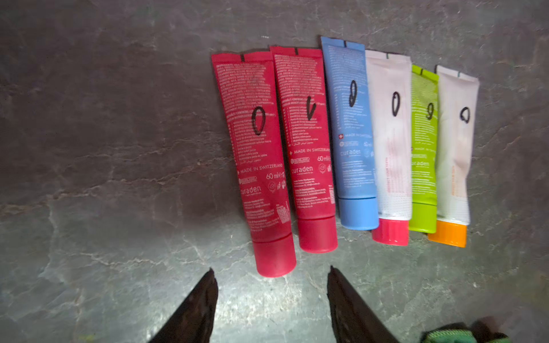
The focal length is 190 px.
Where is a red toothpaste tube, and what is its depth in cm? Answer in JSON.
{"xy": [244, 73], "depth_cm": 13.7}
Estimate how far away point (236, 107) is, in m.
0.134
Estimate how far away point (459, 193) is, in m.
0.175
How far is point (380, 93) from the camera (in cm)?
17.0
